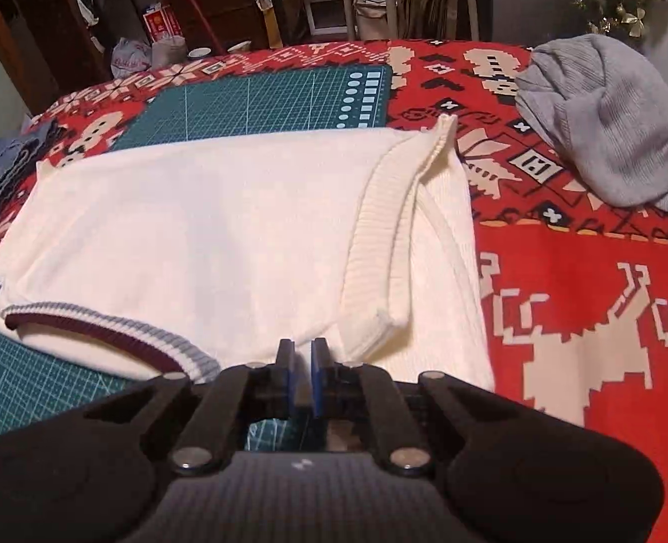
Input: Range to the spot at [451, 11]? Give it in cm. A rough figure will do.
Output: 132 centimetres
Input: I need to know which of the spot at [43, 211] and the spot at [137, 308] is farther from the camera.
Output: the spot at [43, 211]
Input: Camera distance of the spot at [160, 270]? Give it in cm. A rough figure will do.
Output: 22 centimetres
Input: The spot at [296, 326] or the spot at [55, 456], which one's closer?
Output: the spot at [55, 456]
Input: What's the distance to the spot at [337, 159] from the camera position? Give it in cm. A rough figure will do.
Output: 25 centimetres
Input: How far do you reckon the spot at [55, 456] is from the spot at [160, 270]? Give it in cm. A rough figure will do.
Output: 19 centimetres
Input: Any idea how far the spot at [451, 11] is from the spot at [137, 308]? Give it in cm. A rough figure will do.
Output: 176 centimetres
